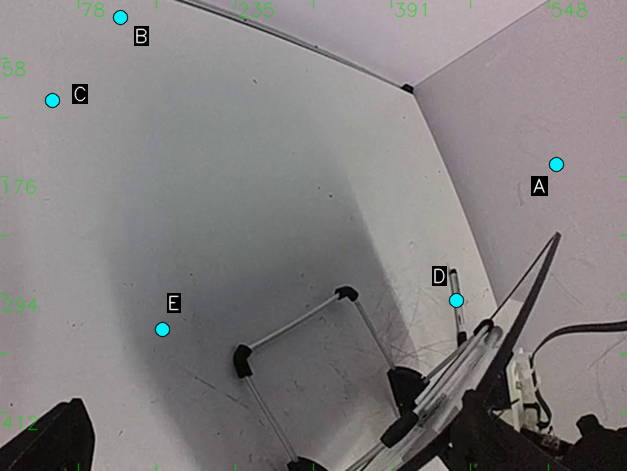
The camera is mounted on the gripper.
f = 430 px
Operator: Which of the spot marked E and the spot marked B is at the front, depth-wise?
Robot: The spot marked E
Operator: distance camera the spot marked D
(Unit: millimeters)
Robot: 632 mm
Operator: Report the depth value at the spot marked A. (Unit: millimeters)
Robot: 706 mm
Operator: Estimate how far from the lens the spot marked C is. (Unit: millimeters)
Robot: 280 mm
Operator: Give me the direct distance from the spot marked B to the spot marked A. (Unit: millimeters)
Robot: 729 mm
